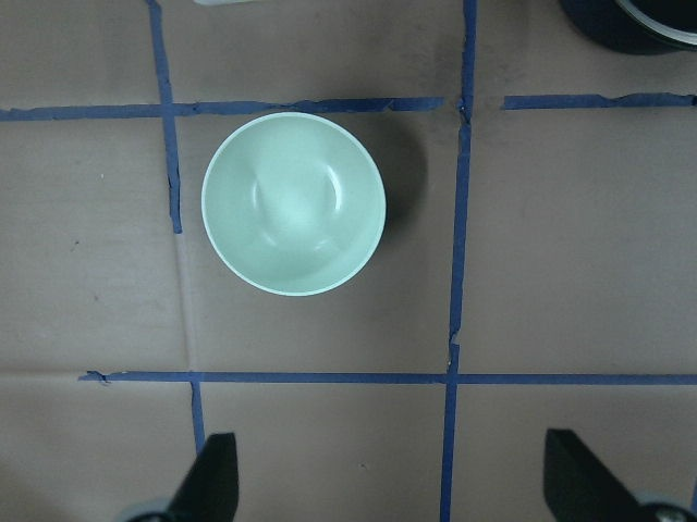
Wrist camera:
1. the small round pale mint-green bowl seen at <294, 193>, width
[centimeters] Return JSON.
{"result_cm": 13.4}
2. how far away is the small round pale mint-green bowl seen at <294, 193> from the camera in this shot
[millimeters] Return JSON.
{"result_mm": 412}
